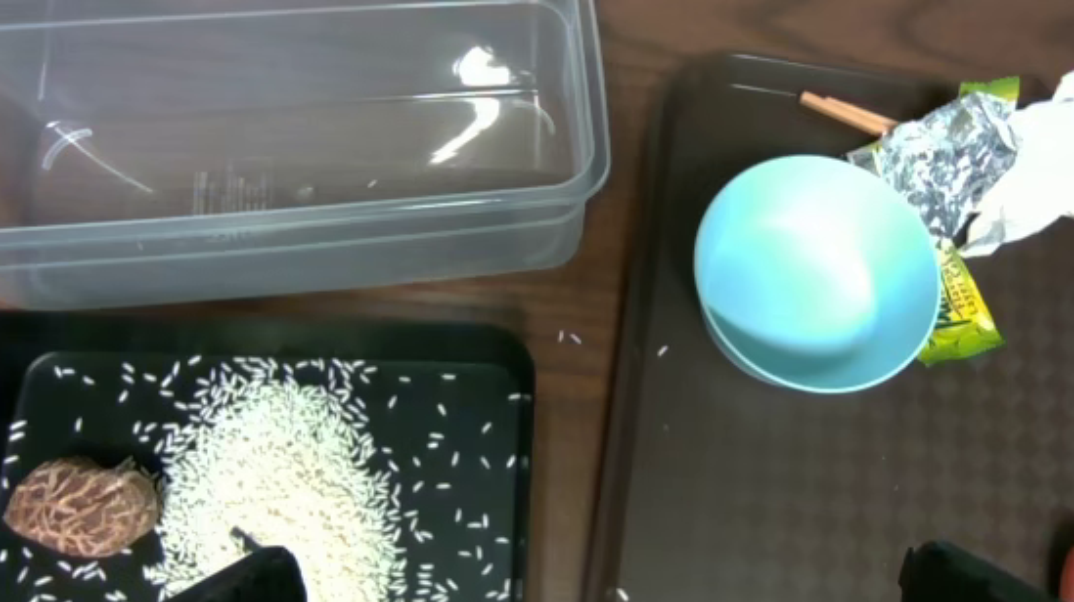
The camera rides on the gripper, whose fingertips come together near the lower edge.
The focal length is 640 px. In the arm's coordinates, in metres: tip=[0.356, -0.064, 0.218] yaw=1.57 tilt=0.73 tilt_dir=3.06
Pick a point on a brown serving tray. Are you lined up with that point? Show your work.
Brown serving tray: at (777, 487)
Going straight down, the gripper lands at: (569, 544)
Gap right in the image: about 0.105 m
Gap up in the image: about 0.029 m
Image right, in the arm's axes = (cos(yaw), sin(yaw)) = (cos(1.57), sin(1.57)) = (0.001, 1.000)
Image up, in the arm's axes = (-sin(yaw), cos(yaw)) = (-1.000, 0.001)
Move = gap right * image right + gap up * image up = 0.105 * (0.001, 1.000) + 0.029 * (-1.000, 0.001) = (-0.029, 0.105) m
Target = tip + move = (0.356, -0.064) + (-0.029, 0.105) = (0.327, 0.041) m
Distance to move = sqrt((-0.029)^2 + 0.105^2) = 0.109 m
Lined up (within 0.02 m)? 0.109 >= 0.02, so no
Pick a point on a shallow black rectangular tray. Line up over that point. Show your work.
Shallow black rectangular tray: at (28, 344)
Going straight down, the gripper lands at: (569, 544)
Gap right in the image: about -0.271 m
Gap up in the image: about 0.092 m
Image right, in the arm's axes = (cos(yaw), sin(yaw)) = (cos(1.57), sin(1.57)) = (0.001, 1.000)
Image up, in the arm's axes = (-sin(yaw), cos(yaw)) = (-1.000, 0.001)
Move = gap right * image right + gap up * image up = -0.271 * (0.001, 1.000) + 0.092 * (-1.000, 0.001) = (-0.092, -0.271) m
Target = tip + move = (0.356, -0.064) + (-0.092, -0.271) = (0.264, -0.335) m
Distance to move = sqrt((-0.092)^2 + (-0.271)^2) = 0.286 m
Lined up to begin with (within 0.02 m)? 0.286 >= 0.02, so no
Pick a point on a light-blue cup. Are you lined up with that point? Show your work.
Light-blue cup: at (816, 253)
Going straight down, the gripper lands at: (569, 544)
Gap right in the image: about 0.131 m
Gap up in the image: about 0.154 m
Image right, in the arm's axes = (cos(yaw), sin(yaw)) = (cos(1.57), sin(1.57)) = (0.001, 1.000)
Image up, in the arm's axes = (-sin(yaw), cos(yaw)) = (-1.000, 0.001)
Move = gap right * image right + gap up * image up = 0.131 * (0.001, 1.000) + 0.154 * (-1.000, 0.001) = (-0.154, 0.131) m
Target = tip + move = (0.356, -0.064) + (-0.154, 0.131) = (0.202, 0.067) m
Distance to move = sqrt((-0.154)^2 + 0.131^2) = 0.202 m
Lined up (within 0.02 m)? 0.202 >= 0.02, so no
